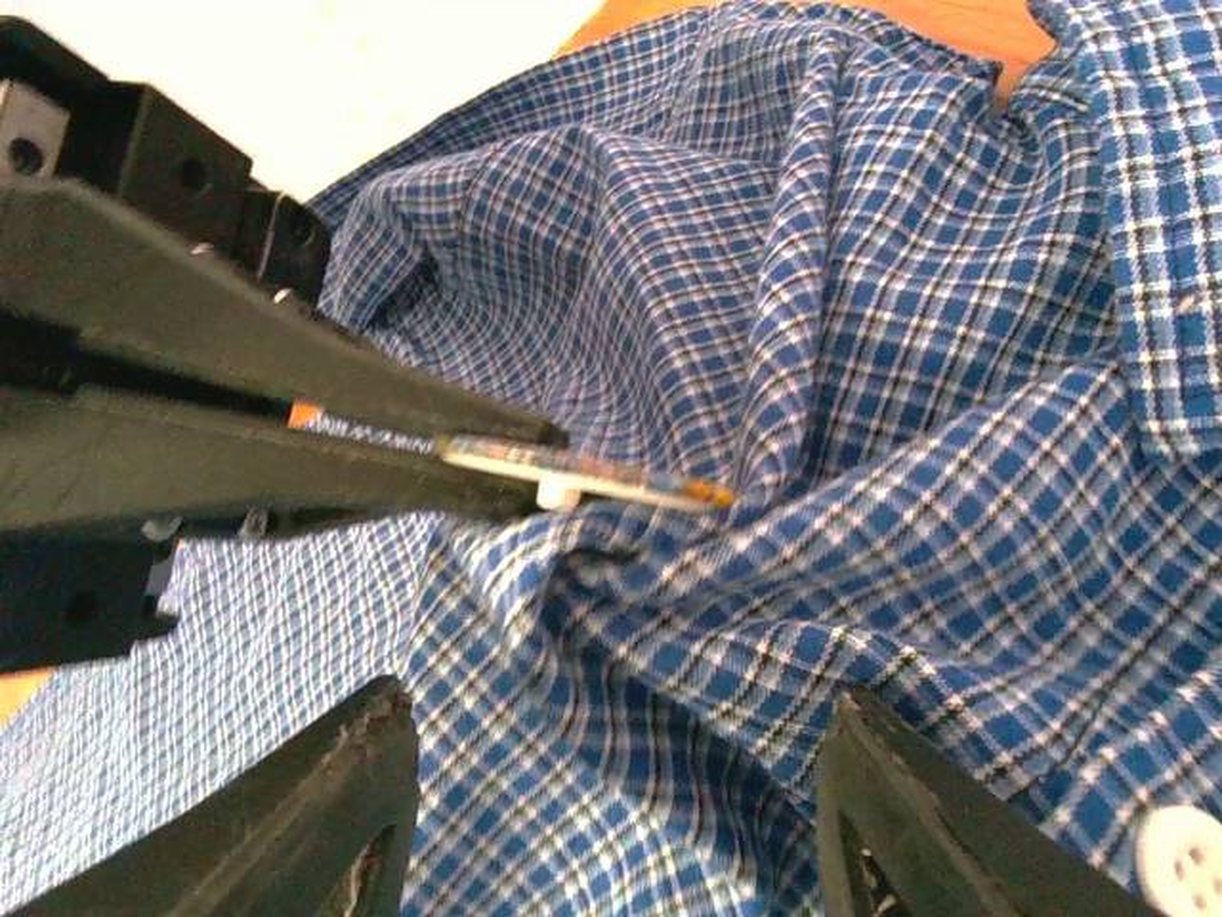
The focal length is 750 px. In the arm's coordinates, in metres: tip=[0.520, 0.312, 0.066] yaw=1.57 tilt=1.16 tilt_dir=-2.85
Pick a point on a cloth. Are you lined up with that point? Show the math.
Cloth: pixel (652, 677)
Where the gripper would land if lowered vertically: (692, 738)
Offset right in the image ≈ 0.002 m
Offset up in the image ≈ 0.004 m
Image right, in the arm's axes = (cos(yaw), sin(yaw)) = (cos(1.57), sin(1.57)) = (0.001, 1.000)
Image up, in the arm's axes = (-sin(yaw), cos(yaw)) = (-1.000, 0.001)
Move = offset right * image right + offset up * image up = 0.002 * (0.001, 1.000) + 0.004 * (-1.000, 0.001) = (-0.004, 0.002) m
Target = tip + move = (0.520, 0.312) + (-0.004, 0.002) = (0.516, 0.314) m
Distance to move = sqrt((-0.004)^2 + 0.002^2) = 0.004 m
Lined up (within 0.02 m)? 0.004 < 0.02, so yes
